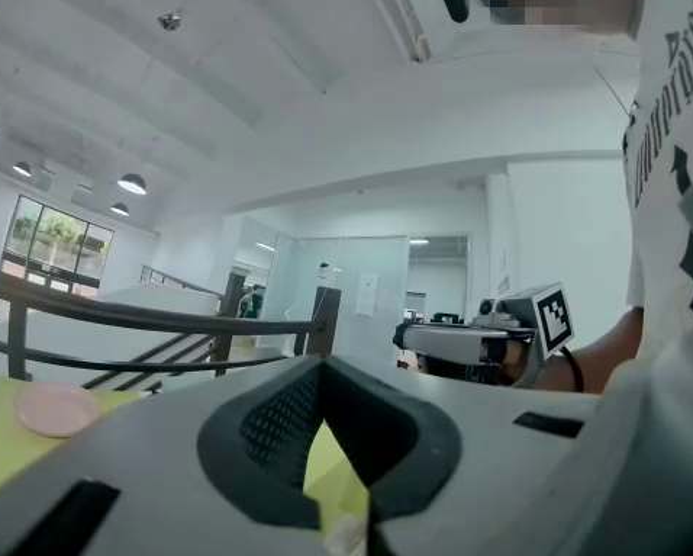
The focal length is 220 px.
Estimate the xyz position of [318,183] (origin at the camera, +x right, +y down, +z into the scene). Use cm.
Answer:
(-25.5, -86.8, 187.8)

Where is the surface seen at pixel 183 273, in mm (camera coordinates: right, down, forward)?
(-3350, 9, 3847)

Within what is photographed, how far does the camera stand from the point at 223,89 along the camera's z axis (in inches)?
86.15

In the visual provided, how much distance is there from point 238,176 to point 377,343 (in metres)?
3.39

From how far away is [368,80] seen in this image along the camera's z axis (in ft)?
5.89

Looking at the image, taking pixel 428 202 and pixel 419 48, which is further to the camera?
pixel 428 202

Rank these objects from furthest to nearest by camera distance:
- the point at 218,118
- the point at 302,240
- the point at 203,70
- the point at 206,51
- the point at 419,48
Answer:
1. the point at 302,240
2. the point at 218,118
3. the point at 203,70
4. the point at 206,51
5. the point at 419,48

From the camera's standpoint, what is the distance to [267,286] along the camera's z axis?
4.56 metres

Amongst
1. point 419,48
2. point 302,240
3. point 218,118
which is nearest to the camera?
point 419,48

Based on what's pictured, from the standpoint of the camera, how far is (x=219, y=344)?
2444 millimetres

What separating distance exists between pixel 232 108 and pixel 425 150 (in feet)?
10.18

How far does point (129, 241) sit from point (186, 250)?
372.1 cm

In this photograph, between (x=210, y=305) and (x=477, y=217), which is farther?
(x=477, y=217)

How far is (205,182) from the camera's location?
3505 mm

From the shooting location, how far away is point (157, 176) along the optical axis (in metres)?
4.17

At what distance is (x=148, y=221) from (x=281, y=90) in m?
6.42

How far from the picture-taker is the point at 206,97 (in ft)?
7.48

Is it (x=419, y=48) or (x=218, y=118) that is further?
(x=218, y=118)

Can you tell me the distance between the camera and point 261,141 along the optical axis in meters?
2.62

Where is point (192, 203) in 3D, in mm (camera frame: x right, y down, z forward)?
(-3133, -1423, 3636)

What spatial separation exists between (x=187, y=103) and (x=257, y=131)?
137.1cm

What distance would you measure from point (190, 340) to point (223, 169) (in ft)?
9.27

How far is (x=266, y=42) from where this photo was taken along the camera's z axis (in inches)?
60.22
